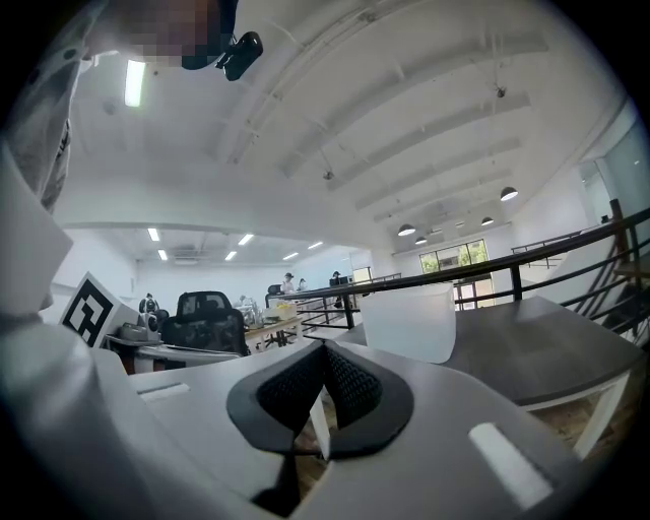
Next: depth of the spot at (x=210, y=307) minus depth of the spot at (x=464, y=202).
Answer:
-3.56 m.
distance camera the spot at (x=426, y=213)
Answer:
5.37 m.
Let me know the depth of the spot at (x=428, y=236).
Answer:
5.67 m.
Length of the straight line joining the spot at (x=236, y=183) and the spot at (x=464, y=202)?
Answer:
7.12 m.
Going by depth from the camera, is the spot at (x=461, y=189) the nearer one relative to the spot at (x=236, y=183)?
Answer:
No.
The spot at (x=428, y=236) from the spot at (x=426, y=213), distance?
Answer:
0.93 m.
